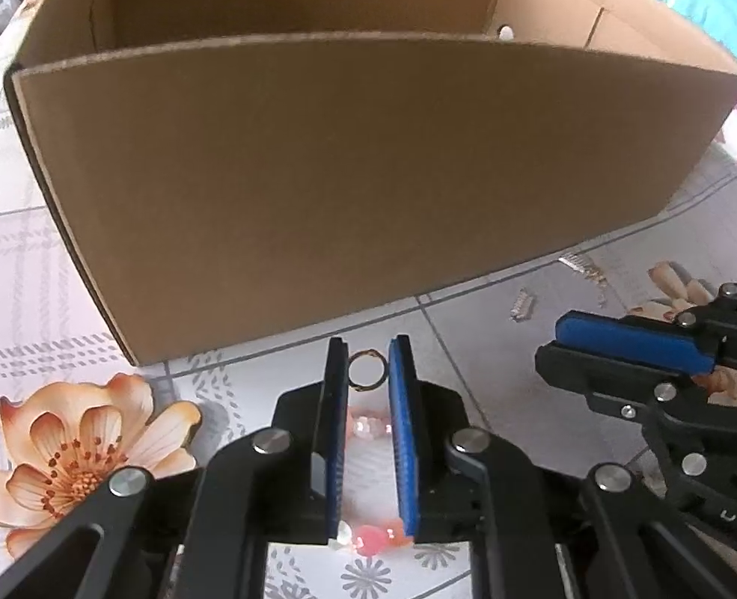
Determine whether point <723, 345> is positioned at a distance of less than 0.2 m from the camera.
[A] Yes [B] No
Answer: A
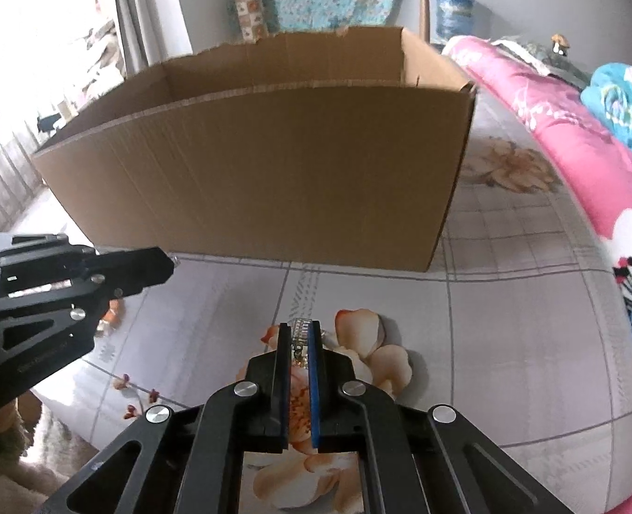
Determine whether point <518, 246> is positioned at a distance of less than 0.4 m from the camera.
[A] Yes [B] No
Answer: A
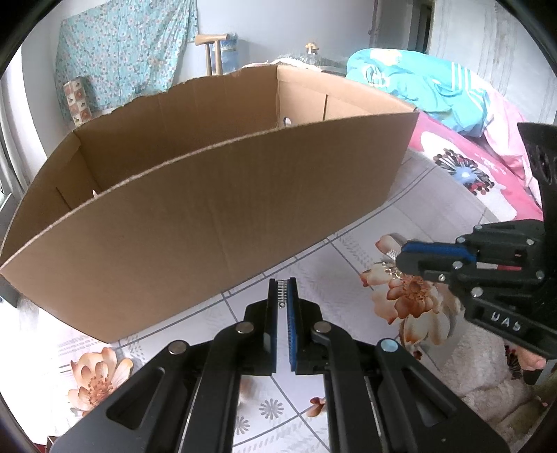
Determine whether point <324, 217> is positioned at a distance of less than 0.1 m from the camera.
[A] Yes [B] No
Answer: B
